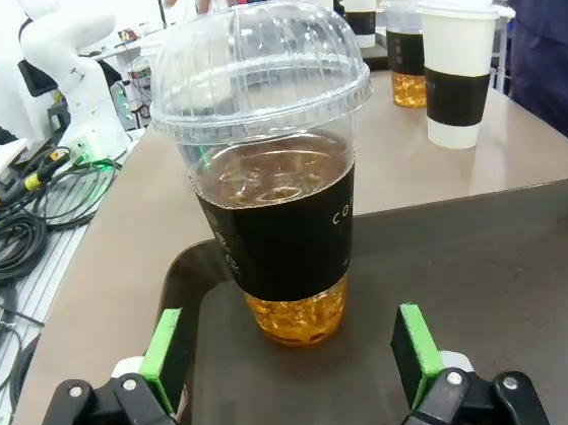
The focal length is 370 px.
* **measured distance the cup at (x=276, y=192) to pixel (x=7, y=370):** 496 mm
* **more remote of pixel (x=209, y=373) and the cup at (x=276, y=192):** Pixel (x=209, y=373)
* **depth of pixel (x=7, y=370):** 367 mm
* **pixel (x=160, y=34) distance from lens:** 292 mm
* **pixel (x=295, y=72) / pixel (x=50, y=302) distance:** 543 mm
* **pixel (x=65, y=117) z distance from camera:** 2921 mm
